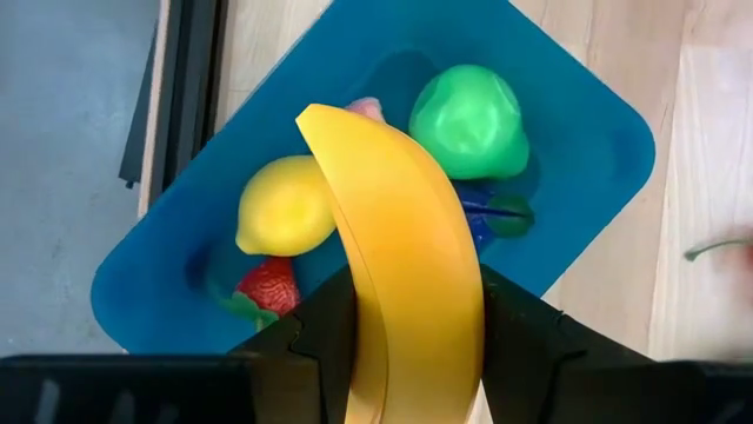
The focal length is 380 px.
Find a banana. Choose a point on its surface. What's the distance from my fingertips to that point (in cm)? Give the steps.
Where the fingertips would meet: at (415, 282), depth ≈ 11.0 cm
Banana: at (393, 198), depth ≈ 8.0 cm
Ahead = object depth - fingertip depth = 8.0 - 11.0 = -3.0 cm
Right of the fingertips ≈ -0.7 cm
Down from the fingertips ≈ -2.3 cm
Straight-line distance = √(ahead² + right² + down²) = √((-3.0)² + (-0.7)² + (-2.3)²) = 3.8 cm
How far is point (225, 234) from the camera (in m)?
0.193
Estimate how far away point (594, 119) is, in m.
0.146
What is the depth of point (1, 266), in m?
1.048
